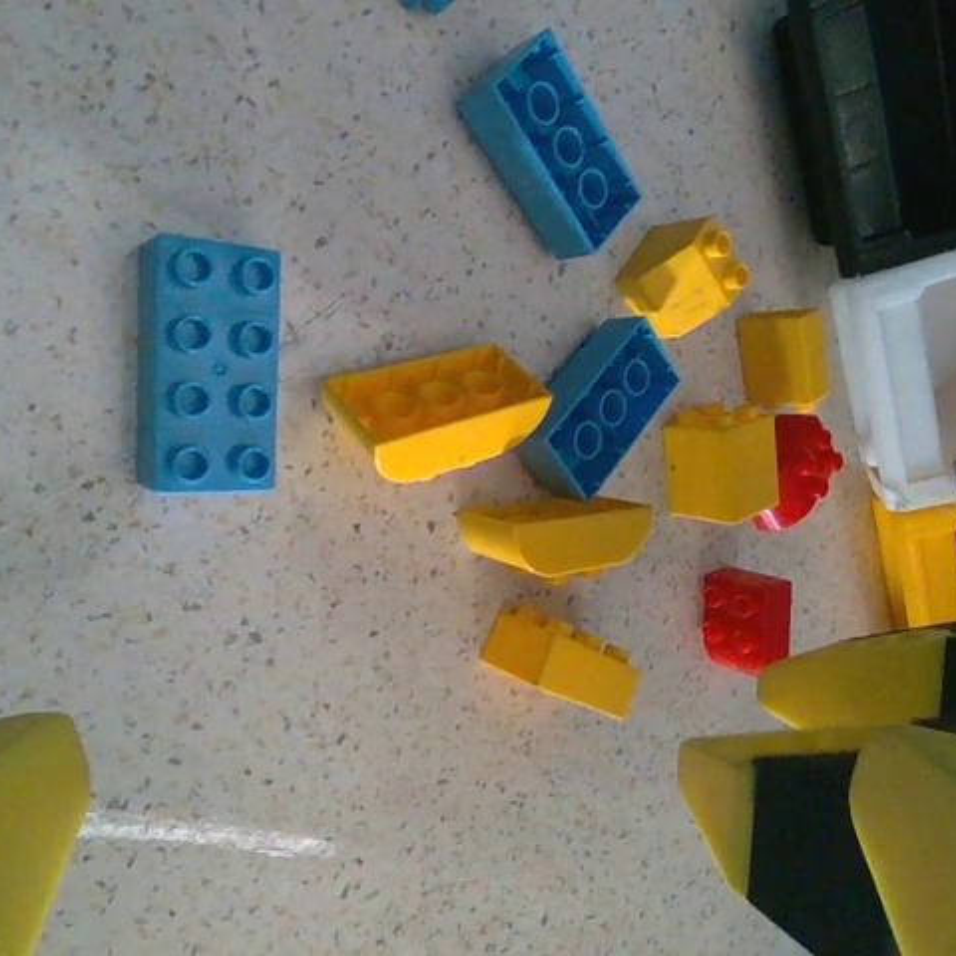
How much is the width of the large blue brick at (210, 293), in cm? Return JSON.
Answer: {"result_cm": 3.4}
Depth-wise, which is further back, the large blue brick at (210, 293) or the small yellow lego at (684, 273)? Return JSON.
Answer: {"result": "small yellow lego"}
